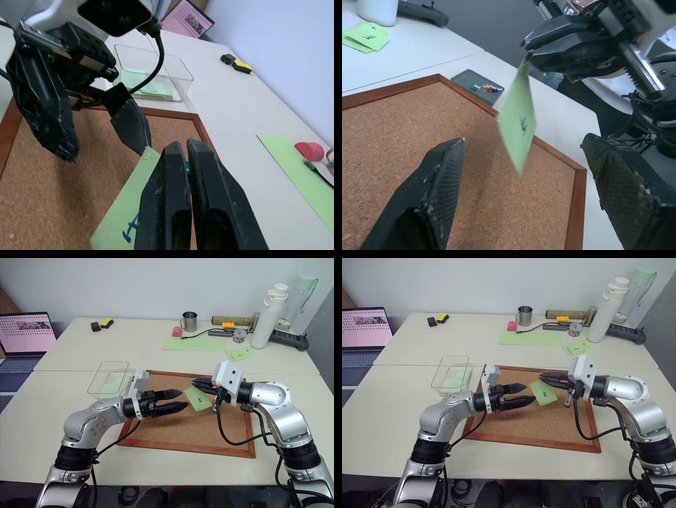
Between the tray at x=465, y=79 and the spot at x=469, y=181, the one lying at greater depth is the tray at x=465, y=79.
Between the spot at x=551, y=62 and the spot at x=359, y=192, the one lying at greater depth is the spot at x=359, y=192.
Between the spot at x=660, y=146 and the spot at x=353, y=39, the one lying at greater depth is the spot at x=353, y=39.
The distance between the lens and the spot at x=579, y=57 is 0.114 m.
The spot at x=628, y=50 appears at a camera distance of 0.129 m.
